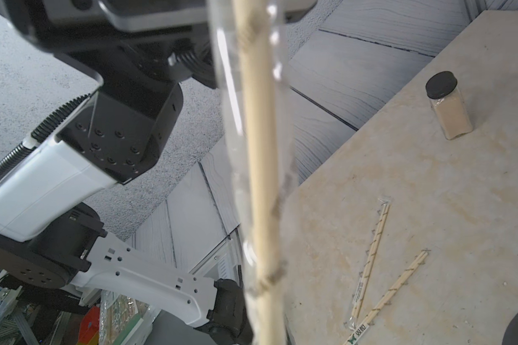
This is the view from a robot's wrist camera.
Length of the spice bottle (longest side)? ~10.6cm
